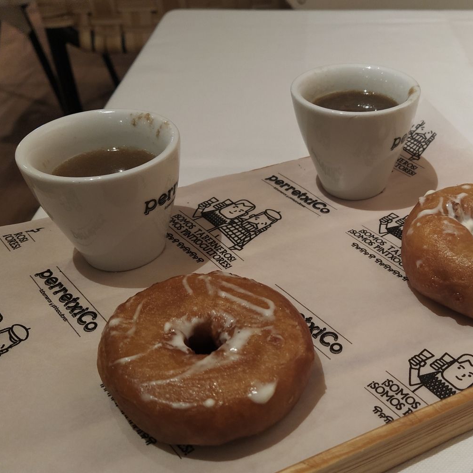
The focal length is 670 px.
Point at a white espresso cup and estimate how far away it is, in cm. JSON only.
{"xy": [110, 198], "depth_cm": 29.9}
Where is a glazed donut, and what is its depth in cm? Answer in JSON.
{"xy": [205, 359], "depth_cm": 25.7}
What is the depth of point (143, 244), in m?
0.327
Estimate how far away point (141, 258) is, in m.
0.332
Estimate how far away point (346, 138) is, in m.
0.353
